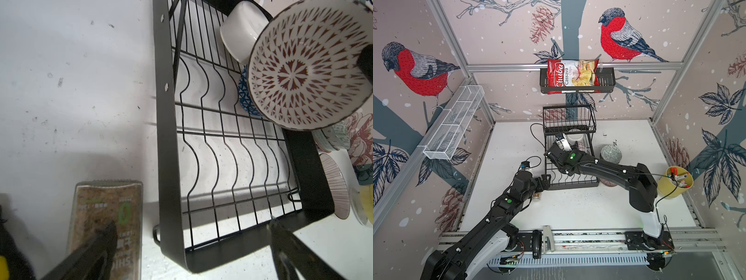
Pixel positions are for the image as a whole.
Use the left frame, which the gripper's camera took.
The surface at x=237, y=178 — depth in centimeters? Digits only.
24.3

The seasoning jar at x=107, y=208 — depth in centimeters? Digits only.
12.1

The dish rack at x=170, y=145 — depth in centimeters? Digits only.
14.7

